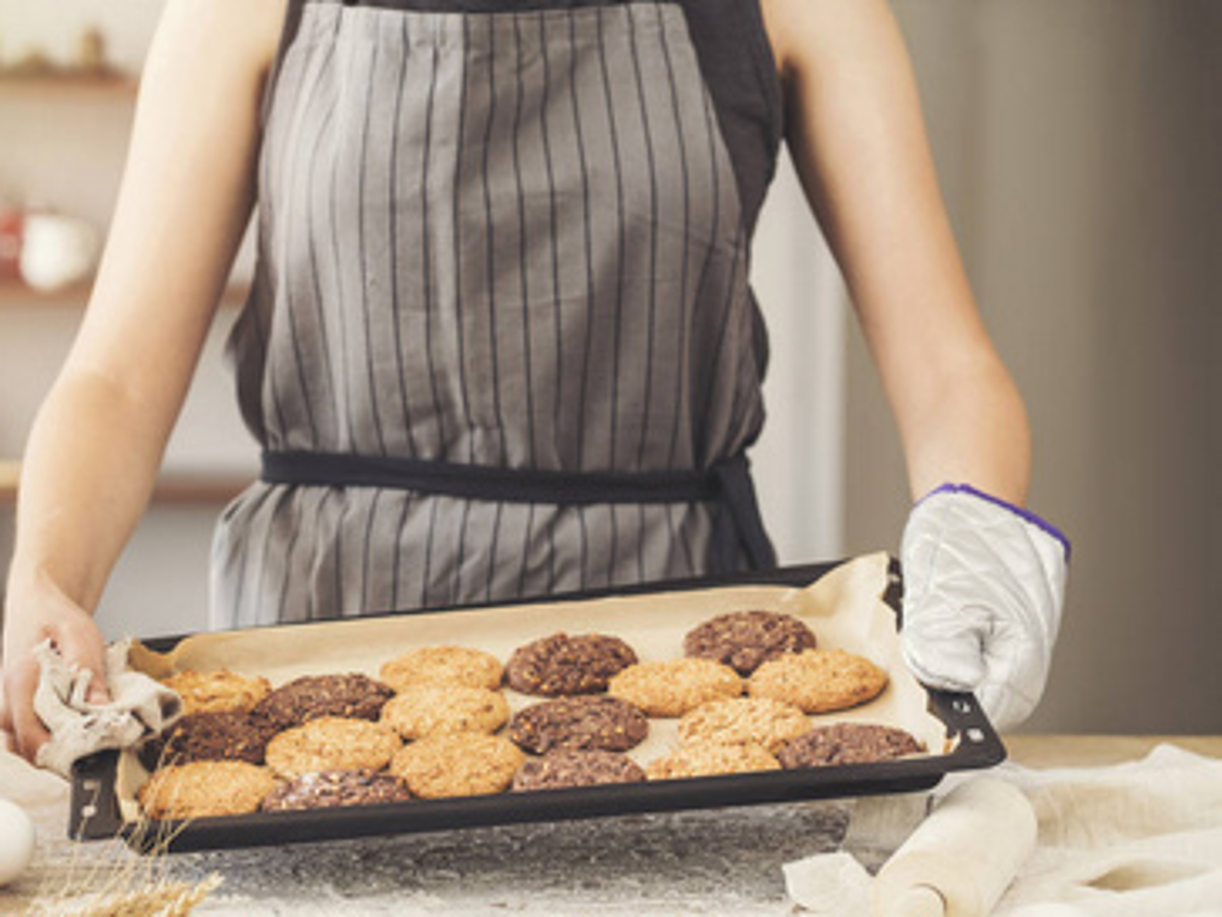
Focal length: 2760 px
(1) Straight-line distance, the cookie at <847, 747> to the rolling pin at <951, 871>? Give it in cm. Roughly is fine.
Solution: Somewhere around 17 cm.
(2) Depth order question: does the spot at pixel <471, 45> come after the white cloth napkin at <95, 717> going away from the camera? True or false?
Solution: True.
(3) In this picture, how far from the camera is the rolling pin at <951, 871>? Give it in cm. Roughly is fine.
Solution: Looks like 121 cm.
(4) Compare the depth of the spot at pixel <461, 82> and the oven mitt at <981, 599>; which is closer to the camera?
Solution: The oven mitt at <981, 599>, by the look of it.
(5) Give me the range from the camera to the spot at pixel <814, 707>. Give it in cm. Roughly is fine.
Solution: 148 cm from the camera.
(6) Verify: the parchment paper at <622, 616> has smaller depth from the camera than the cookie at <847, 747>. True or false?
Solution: False.
